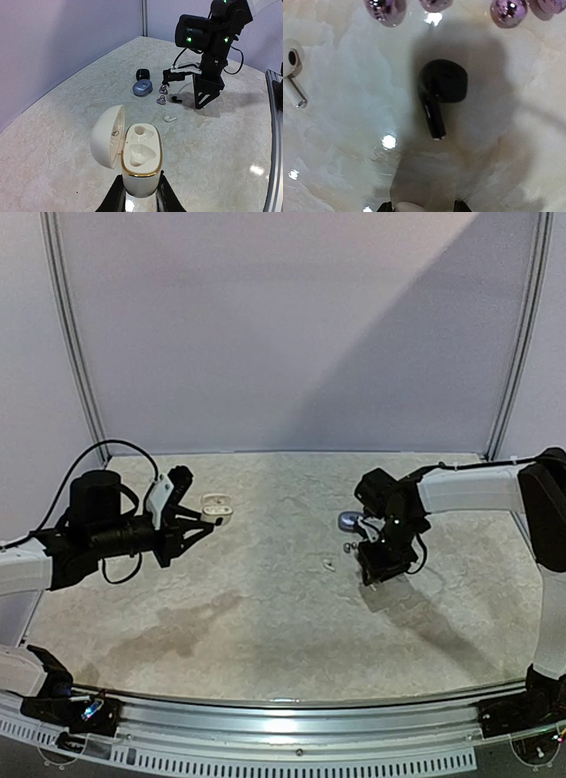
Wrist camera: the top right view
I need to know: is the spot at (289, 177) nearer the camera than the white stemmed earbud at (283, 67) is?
No.
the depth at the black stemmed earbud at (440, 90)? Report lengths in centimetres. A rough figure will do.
6 centimetres.
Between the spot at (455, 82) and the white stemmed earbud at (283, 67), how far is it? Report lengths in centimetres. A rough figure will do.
7 centimetres.
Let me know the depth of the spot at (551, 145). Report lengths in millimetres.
77 millimetres.
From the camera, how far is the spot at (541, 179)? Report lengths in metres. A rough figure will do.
0.08 metres.
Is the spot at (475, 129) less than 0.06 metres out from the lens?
No.
